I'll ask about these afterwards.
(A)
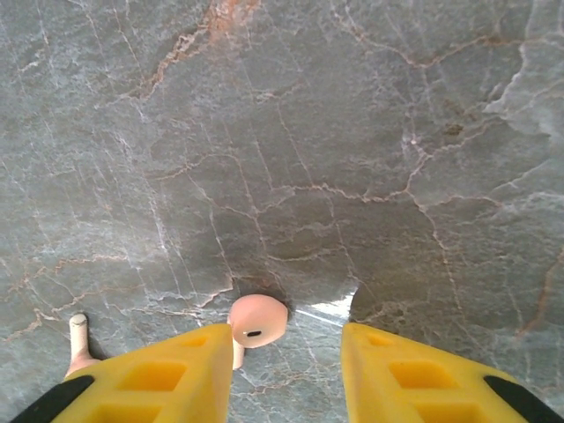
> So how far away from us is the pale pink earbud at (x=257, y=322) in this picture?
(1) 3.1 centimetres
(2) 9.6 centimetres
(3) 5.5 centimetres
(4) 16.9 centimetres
2
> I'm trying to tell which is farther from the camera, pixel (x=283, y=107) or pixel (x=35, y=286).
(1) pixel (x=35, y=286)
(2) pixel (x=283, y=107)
1
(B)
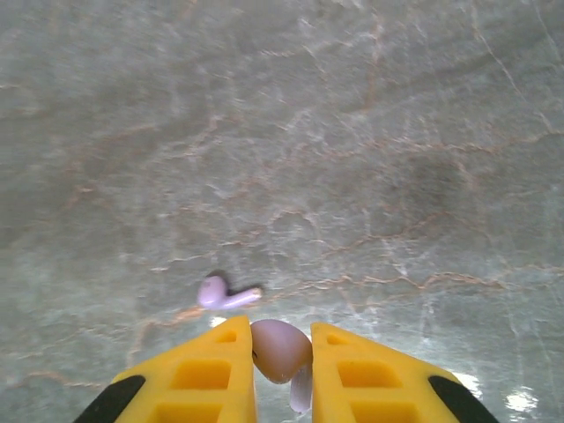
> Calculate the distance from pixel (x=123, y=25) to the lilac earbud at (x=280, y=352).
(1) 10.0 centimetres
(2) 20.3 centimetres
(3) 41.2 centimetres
2
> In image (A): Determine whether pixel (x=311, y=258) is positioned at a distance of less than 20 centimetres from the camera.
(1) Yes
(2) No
1
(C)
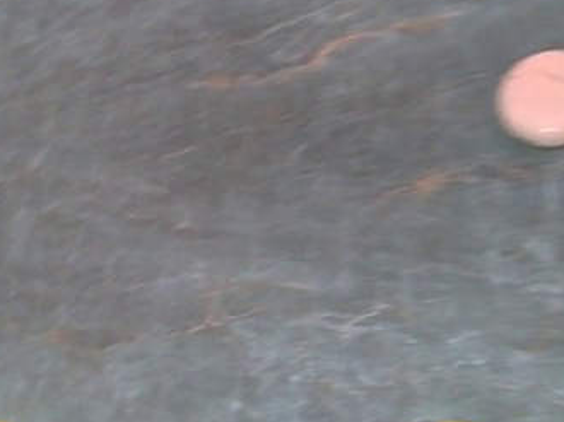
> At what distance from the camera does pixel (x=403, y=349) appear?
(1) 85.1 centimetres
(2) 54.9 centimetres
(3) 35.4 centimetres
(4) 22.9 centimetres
3
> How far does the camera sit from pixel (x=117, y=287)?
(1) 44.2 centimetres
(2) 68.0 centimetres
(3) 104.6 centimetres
1
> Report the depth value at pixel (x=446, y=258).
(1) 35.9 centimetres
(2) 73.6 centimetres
1
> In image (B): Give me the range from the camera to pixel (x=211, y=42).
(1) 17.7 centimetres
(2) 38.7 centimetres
1
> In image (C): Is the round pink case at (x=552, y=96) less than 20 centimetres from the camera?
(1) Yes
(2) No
2
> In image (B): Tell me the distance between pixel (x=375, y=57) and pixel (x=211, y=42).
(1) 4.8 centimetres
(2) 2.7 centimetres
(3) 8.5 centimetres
3
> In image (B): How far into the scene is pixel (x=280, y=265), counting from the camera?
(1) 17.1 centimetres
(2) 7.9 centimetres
1
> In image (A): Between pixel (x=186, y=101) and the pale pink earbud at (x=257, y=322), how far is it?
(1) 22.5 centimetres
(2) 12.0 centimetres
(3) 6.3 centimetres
3
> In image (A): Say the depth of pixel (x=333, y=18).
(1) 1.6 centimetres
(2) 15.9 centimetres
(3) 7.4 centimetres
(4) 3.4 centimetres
3
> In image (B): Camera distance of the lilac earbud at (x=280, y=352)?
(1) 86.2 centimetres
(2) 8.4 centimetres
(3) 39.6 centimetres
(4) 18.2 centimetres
2
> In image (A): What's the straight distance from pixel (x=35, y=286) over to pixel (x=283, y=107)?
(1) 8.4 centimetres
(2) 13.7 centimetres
2
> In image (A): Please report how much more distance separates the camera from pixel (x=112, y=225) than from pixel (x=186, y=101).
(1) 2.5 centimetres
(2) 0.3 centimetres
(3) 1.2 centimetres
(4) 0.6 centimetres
1
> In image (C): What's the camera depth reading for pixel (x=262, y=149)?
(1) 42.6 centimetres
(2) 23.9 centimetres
1
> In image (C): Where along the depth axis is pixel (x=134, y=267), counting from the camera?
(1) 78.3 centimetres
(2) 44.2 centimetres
2
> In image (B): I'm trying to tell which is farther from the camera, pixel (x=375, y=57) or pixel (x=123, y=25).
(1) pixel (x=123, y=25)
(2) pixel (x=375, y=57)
1
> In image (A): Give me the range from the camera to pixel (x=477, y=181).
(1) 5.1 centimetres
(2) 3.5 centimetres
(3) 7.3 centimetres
3
